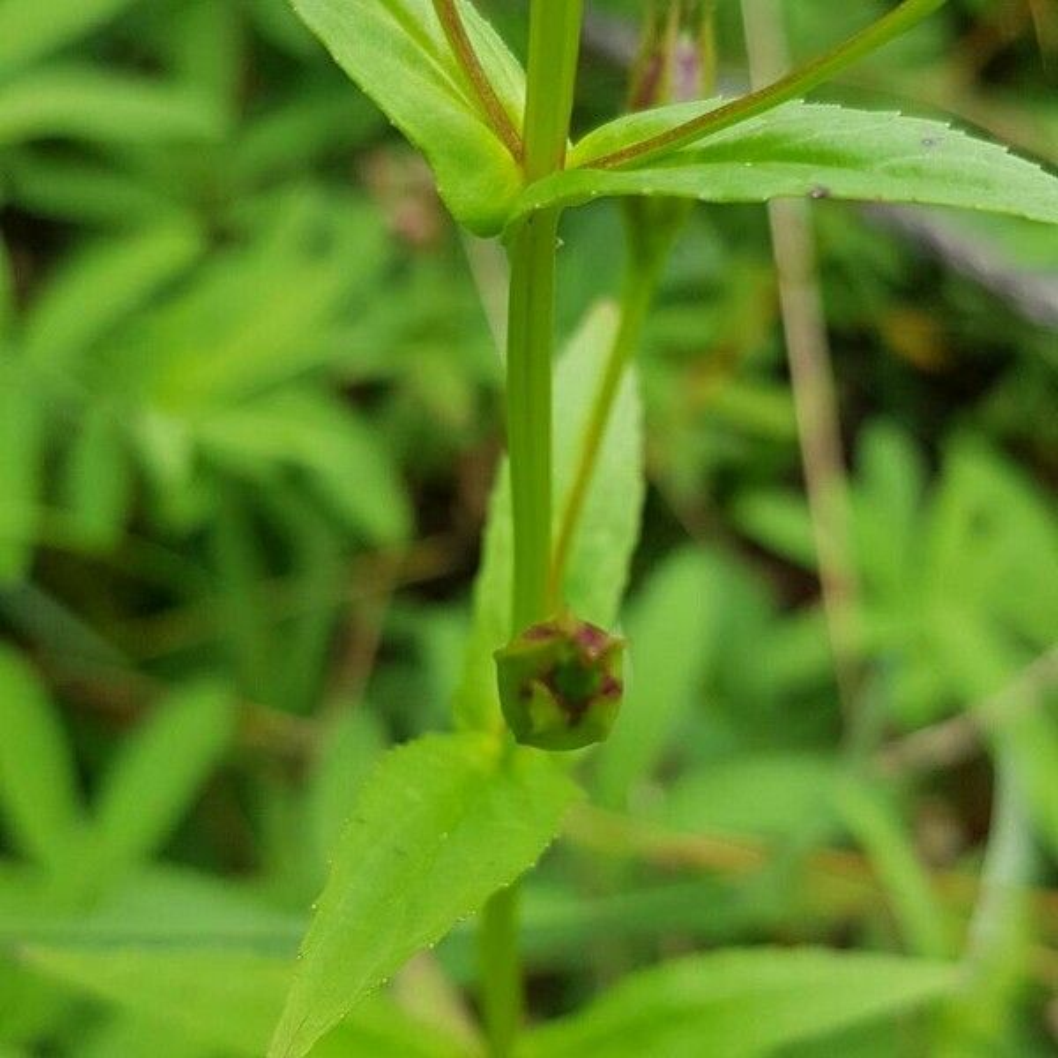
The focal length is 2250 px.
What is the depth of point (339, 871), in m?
0.153
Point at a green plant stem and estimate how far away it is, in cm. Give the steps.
Location: (531, 411)
Edges: (521, 630), (535, 214)
Span in the image = √((535 − 521)² + (630 − 214)²) = 416 px
Physical span ≈ 2.9 cm
Distance from the camera = focal length × physical span ÷ span in the image = 2250 × 2.9 ÷ 416 = 15.7 cm
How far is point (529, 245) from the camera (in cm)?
15.0
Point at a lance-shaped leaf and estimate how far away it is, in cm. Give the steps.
Location: (743, 1002)
Edges: (528, 1041), (951, 974)
Span in the image = √((951 − 528)² + (1041 − 974)²) = 428 px
Physical span ≈ 3.8 cm
Distance from the camera = focal length × physical span ÷ span in the image = 2250 × 3.8 ÷ 428 = 20.0 cm
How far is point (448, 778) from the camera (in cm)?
16.8
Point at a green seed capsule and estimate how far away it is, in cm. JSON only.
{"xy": [561, 683], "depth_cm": 15.6}
